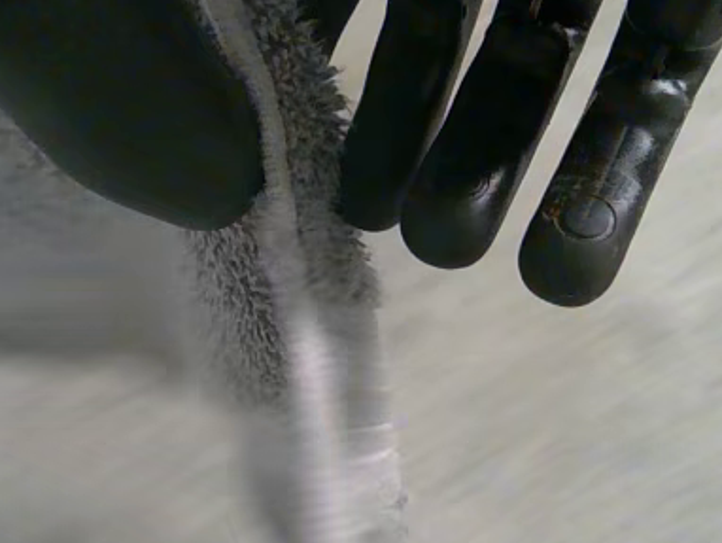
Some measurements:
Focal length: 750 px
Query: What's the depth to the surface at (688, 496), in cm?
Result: Looks like 58.7cm.
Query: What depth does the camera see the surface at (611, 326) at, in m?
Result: 0.613m or so.
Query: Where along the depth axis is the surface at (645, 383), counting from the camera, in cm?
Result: The depth is 60.4cm.
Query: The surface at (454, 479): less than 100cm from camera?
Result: yes
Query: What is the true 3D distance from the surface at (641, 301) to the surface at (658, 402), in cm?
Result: roughly 8.2cm
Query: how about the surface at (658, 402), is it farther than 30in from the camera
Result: no
